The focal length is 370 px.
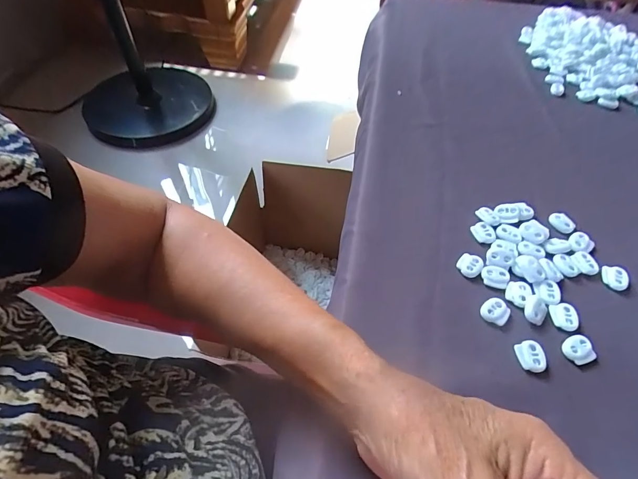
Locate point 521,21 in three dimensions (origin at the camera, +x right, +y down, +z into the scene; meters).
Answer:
(0.327, -0.352, 0.602)

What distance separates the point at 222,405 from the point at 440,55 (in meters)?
0.534

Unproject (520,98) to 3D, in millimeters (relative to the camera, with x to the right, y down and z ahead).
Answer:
(264, -184, 488)

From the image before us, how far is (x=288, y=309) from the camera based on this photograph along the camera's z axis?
0.772 ft

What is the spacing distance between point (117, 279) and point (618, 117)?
590 millimetres

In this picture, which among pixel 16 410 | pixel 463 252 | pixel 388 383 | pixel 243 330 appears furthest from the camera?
pixel 463 252

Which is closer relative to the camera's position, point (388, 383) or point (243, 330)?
point (388, 383)

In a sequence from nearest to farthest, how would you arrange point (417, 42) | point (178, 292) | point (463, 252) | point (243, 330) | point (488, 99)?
point (243, 330)
point (178, 292)
point (463, 252)
point (488, 99)
point (417, 42)

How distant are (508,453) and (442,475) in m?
0.033

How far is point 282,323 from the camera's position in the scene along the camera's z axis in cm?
23.0

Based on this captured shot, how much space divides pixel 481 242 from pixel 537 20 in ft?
1.634

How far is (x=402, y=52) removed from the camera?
0.541m

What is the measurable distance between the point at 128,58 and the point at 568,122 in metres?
1.206

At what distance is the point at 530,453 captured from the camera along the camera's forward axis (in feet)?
0.540

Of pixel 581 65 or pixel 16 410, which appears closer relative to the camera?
pixel 16 410

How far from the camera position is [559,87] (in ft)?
1.632

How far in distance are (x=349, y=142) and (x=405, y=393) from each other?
783mm

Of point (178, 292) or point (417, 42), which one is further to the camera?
point (417, 42)

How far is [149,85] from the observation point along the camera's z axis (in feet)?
3.965

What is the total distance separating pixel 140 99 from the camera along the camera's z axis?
1226mm

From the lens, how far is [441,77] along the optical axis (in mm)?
509

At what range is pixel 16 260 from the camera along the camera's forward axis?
0.184 meters

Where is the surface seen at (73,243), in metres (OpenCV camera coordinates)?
(-0.142, 0.002, 0.215)
